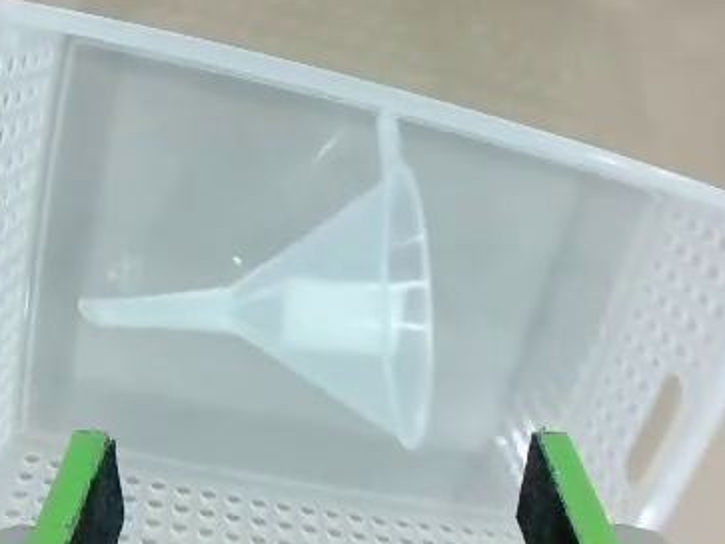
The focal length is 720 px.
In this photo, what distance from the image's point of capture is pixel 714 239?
273 mm

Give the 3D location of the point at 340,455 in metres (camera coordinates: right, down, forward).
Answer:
(-0.010, 0.086, 0.335)

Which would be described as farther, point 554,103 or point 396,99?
point 554,103

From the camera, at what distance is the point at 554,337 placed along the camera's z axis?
0.328 meters

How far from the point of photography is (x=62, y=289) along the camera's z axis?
0.945 ft

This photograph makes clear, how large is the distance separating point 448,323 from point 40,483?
197 mm

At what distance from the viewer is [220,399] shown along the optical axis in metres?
0.316

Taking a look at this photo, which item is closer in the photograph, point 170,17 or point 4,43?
point 4,43

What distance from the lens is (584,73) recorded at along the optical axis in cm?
28.6

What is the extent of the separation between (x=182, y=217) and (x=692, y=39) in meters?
0.233

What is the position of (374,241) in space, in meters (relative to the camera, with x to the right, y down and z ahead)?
(0.005, -0.013, 0.299)

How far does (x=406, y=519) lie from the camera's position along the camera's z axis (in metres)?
0.349

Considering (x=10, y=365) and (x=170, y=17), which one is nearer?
(x=170, y=17)

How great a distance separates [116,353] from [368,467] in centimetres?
13.0

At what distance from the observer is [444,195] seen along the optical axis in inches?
11.68

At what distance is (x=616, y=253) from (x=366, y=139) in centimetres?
12.7

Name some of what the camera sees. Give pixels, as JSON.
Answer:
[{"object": "clear funnel", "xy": [338, 295]}]

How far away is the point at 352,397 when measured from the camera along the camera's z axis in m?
0.325
